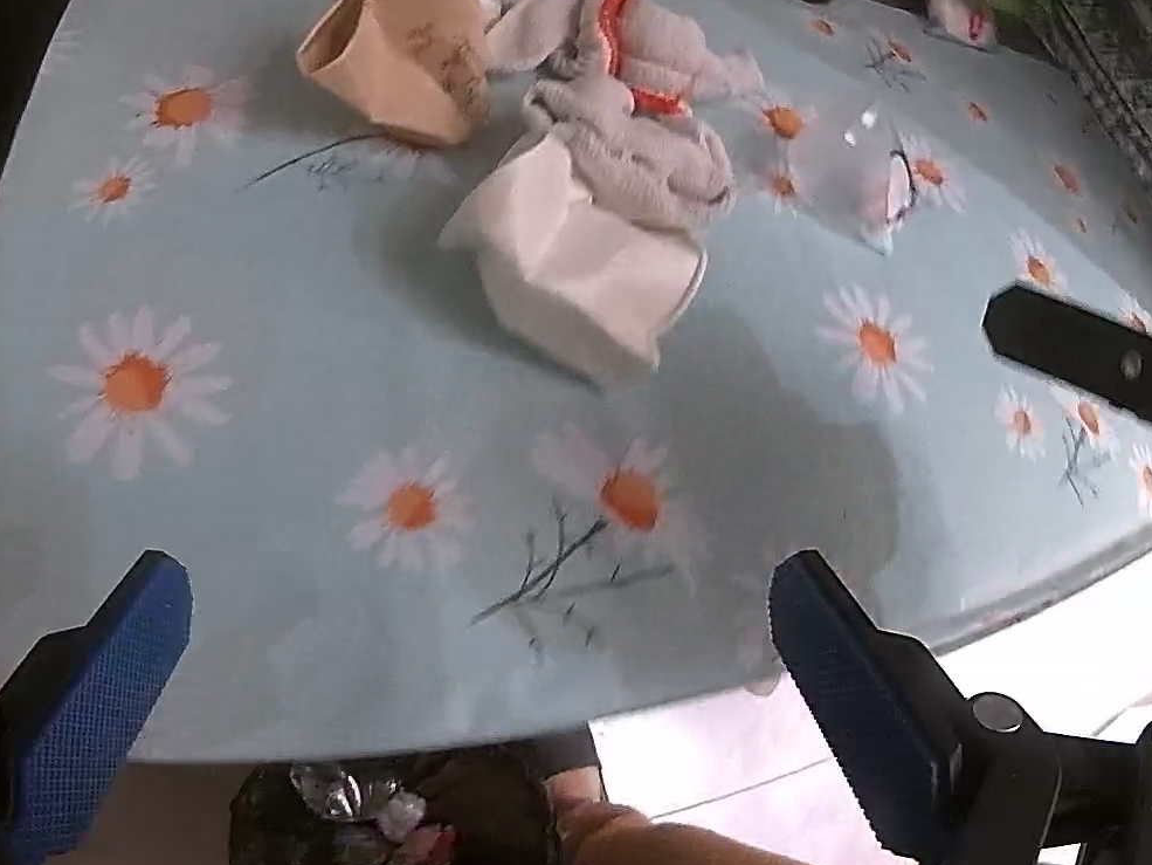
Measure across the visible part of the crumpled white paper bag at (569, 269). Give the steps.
Actual size ≈ 5.6 cm
Opposite edges: (516, 339), (613, 213)
Size in pixels = sqrt((613 - 516)^2 + (339 - 213)^2) = 159 px
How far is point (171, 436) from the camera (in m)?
0.222
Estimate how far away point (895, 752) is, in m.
0.065
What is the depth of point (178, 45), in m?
0.304
